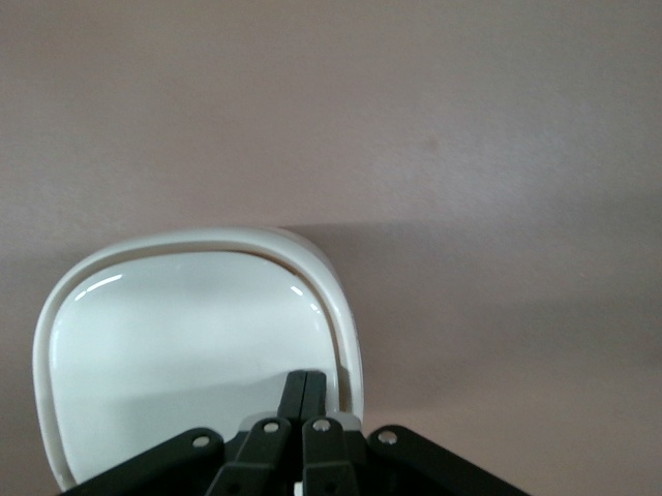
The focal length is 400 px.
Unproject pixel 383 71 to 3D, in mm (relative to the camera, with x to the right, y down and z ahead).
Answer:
(32, -121, 270)

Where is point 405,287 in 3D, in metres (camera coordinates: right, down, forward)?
(0.050, 0.028, 0.285)

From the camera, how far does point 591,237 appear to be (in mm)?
279

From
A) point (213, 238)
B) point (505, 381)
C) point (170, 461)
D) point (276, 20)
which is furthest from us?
point (505, 381)

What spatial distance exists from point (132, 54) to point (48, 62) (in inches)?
2.35

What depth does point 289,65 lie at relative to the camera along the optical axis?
271mm

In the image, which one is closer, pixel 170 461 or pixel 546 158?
pixel 170 461

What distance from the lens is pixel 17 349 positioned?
29.5 centimetres

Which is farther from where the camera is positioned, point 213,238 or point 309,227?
point 309,227

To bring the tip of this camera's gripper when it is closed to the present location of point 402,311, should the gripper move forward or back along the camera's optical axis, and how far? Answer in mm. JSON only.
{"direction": "forward", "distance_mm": 132}

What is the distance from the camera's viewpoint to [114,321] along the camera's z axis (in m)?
0.155

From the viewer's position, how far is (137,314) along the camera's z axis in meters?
0.155

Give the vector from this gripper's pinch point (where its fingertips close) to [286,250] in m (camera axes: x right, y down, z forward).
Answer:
(-0.010, -0.053, 0.000)

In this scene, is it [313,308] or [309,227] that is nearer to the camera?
[313,308]

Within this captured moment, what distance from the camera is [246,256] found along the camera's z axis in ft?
0.494

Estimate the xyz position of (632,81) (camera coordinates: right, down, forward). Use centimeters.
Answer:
(20.1, -11.4, 26.8)

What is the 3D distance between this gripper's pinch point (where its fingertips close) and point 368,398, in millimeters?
154

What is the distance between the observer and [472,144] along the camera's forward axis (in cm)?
27.4

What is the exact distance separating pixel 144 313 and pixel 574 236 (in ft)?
0.904

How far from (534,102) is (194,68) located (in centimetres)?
23.4

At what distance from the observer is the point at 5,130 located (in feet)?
0.915

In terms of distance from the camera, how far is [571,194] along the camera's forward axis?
0.276 m

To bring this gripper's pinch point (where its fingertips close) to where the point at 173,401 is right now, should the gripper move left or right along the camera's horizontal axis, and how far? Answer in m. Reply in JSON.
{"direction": "left", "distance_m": 0.057}

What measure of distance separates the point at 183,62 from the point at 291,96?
0.255 feet

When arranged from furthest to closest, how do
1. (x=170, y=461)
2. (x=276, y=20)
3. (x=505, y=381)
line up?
(x=505, y=381)
(x=276, y=20)
(x=170, y=461)

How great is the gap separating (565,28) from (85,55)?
32.8cm
